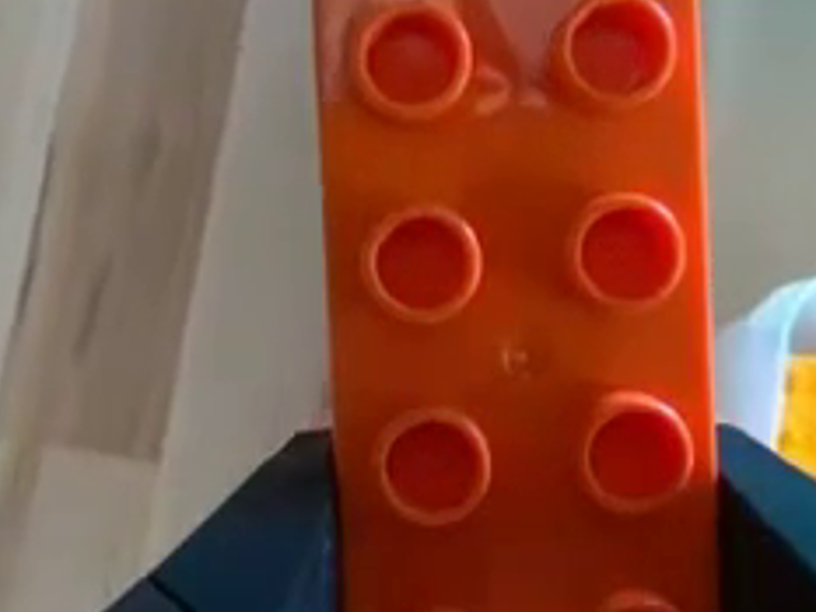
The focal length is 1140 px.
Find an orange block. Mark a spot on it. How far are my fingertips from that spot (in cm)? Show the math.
Where the fingertips would meet: at (511, 479), depth ≈ 10.9 cm
Orange block: at (506, 78), depth ≈ 9.2 cm
Forward = object depth − fingertip depth = 9.2 − 10.9 = -1.7 cm
Right of the fingertips ≈ -0.2 cm
Down from the fingertips ≈ -3.5 cm
Total distance = √(forward² + right² + down²) = √((-1.7)² + (-0.2)² + (-3.5)²) = 3.9 cm
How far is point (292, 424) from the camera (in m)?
0.305
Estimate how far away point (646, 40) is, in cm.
9.2
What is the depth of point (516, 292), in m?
0.091
